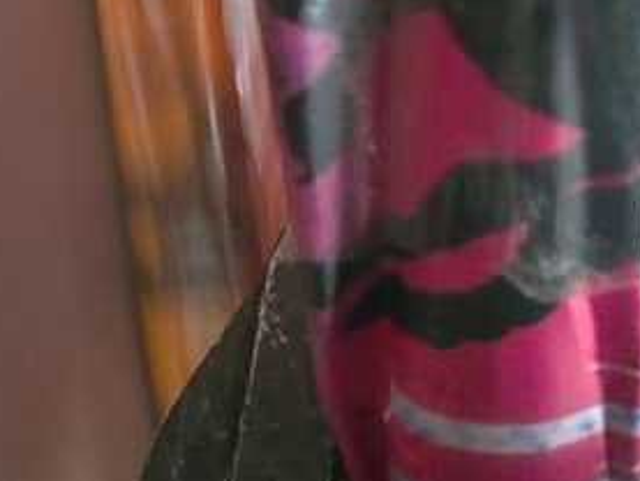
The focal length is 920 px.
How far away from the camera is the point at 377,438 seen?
0.203 ft

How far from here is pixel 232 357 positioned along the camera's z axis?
0.07m

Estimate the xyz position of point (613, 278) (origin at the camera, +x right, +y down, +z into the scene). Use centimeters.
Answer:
(1.8, 0.2, 5.4)

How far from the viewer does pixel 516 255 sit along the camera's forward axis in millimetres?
54

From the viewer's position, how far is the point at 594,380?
5.6 cm

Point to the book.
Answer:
(493,24)

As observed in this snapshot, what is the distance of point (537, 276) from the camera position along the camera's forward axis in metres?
0.05

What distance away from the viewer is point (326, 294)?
59mm

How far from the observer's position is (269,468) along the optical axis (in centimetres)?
6.4

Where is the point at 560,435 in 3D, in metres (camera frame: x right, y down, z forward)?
(0.015, 0.012, 0.057)

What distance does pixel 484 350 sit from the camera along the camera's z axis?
0.06 meters
